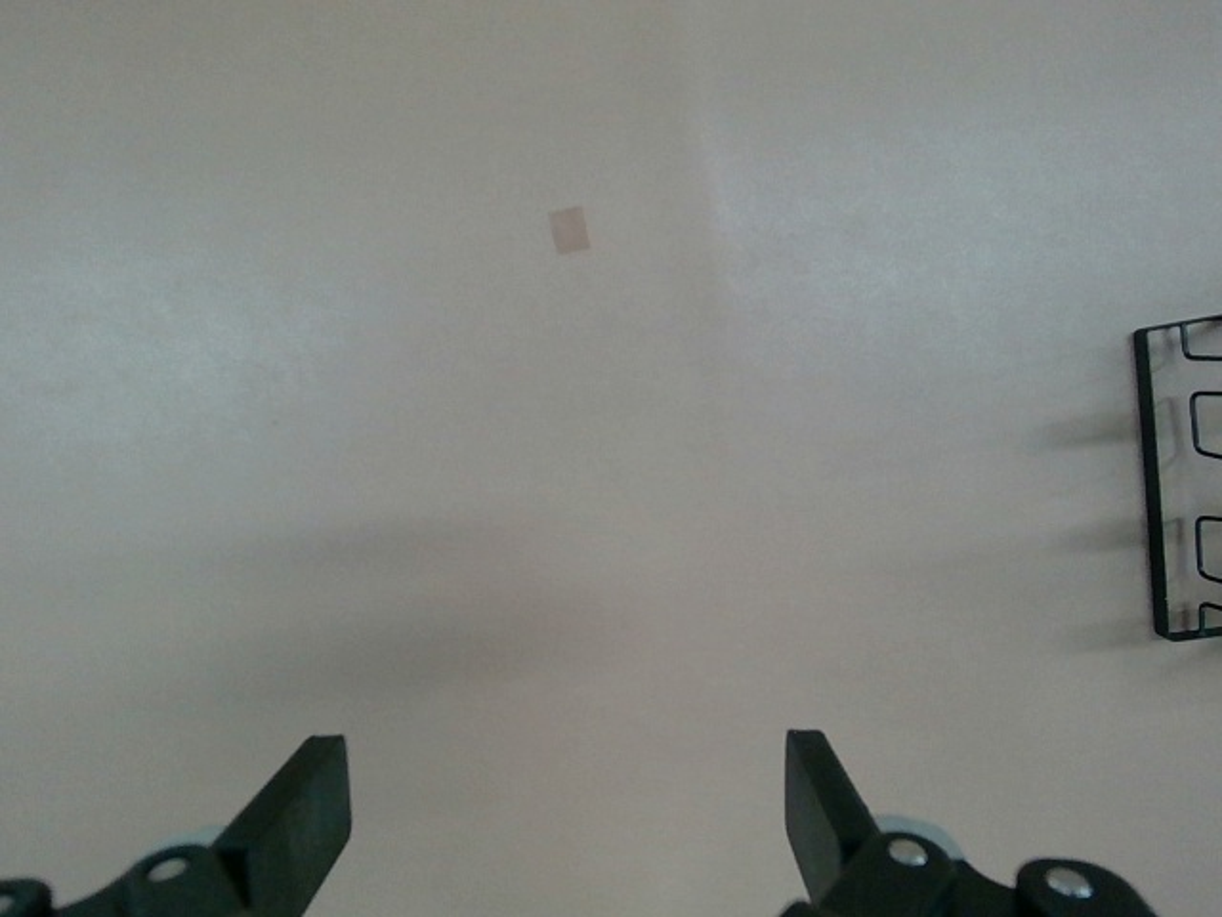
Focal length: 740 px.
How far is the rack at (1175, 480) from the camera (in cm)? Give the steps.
Real size ≈ 22.7 cm
Opposite edges: (1177, 323), (1177, 640)
Apparent size = 640 − 323 = 317 px
Distance = focal length × real size ÷ apparent size = 740 × 22.7 ÷ 317 = 53.0 cm
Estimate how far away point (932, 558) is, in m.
0.534
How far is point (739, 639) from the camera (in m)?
0.544
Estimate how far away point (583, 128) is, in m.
0.504
